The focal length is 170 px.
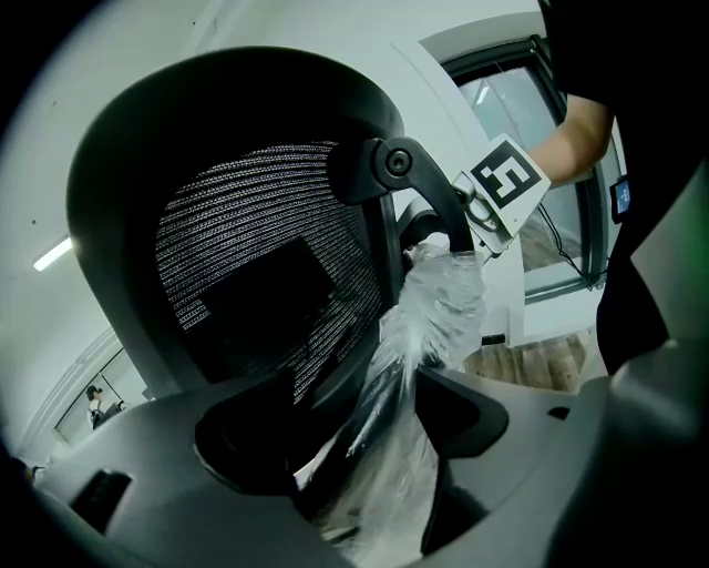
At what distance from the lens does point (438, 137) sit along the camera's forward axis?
21.99 inches

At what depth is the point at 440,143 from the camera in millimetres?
571

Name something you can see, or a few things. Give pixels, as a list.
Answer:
- mesh (266,277)

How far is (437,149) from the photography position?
59.2cm
